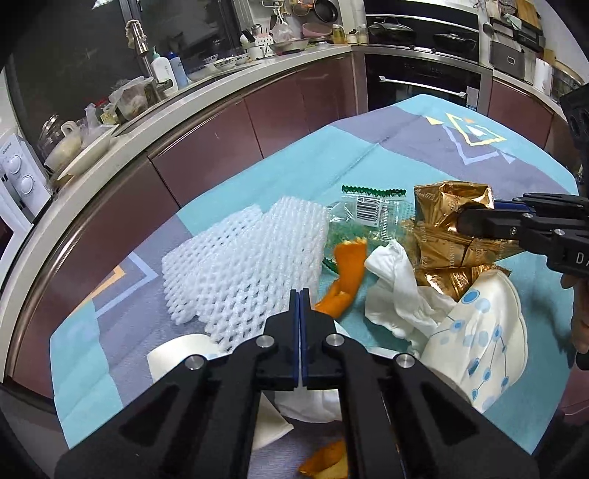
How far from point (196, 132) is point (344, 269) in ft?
1.722

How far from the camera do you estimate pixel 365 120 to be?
339mm

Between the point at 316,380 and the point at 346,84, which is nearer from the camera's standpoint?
the point at 316,380

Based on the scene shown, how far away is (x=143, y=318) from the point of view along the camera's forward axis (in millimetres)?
177

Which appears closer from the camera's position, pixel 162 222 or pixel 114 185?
pixel 114 185

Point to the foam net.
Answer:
[250, 265]

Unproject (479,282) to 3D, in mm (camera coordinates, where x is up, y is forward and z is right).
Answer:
(-27, 102, 109)

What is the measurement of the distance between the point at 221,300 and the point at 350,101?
1.537 metres

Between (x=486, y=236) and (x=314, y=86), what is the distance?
1.059 m

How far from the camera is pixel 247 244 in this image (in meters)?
0.176

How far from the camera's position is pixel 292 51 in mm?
935

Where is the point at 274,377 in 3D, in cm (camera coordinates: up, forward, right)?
(-4.5, 6.3, -0.7)

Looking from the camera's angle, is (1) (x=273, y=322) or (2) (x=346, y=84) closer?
(1) (x=273, y=322)

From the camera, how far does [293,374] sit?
0.212 feet

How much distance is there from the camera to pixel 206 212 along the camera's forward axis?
250 mm

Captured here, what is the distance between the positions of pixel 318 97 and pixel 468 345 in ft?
3.739

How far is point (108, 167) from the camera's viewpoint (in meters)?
0.325

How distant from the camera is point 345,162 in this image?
0.269 metres
